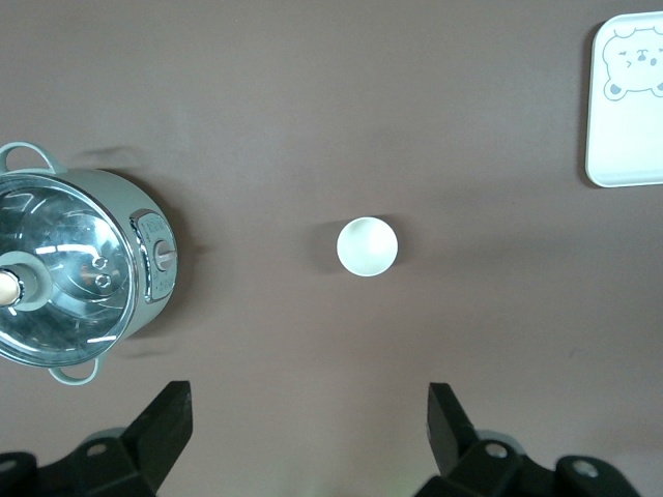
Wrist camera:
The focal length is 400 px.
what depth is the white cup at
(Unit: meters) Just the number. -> 0.532
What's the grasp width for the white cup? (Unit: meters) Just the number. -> 0.078
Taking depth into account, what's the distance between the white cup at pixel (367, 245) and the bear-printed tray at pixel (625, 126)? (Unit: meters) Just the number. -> 0.396
